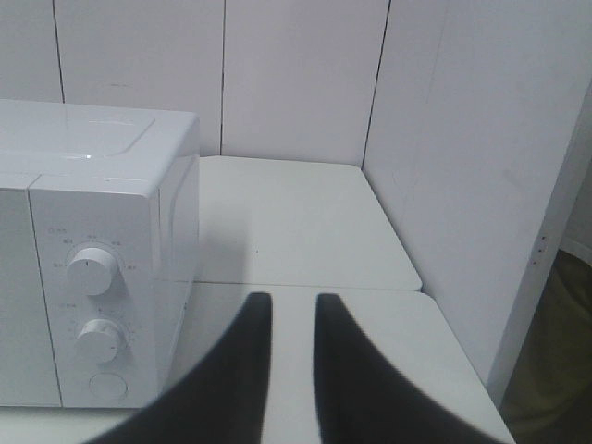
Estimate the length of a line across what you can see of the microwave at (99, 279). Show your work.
True span ≈ 35.2 cm
Edges: (99, 106), (99, 407)
Span in pixels = 407 − 106 = 301 px
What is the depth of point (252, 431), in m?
0.061
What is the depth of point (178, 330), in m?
0.553
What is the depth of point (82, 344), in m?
0.408
